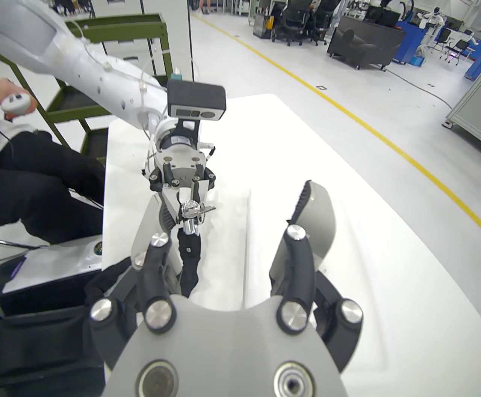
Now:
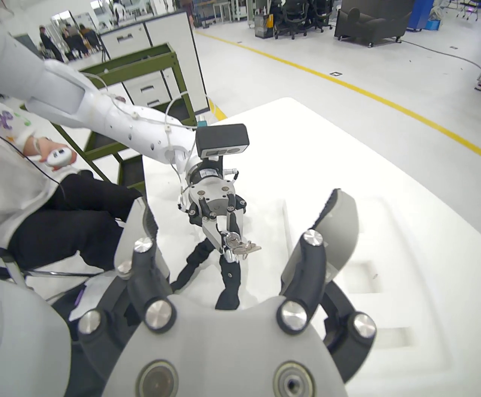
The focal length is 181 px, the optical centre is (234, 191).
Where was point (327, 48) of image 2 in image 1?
[318, 62]
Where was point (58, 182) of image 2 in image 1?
[8, 139]
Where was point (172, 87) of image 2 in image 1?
[158, 63]
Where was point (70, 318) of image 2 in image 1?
[3, 291]
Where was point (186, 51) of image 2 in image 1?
[179, 30]
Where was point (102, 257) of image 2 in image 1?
[48, 228]
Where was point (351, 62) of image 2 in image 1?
[338, 80]
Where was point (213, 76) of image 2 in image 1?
[204, 63]
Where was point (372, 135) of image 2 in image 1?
[345, 150]
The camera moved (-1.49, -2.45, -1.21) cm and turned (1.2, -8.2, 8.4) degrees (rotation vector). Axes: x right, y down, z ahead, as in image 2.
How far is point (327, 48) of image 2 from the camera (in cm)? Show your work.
In image 1: (318, 62)
Lens distortion: too large to triangulate
Estimated depth ≈ 281.5 cm
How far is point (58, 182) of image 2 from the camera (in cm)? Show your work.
In image 1: (8, 139)
Lens distortion: too large to triangulate
Estimated depth ≈ 58.5 cm
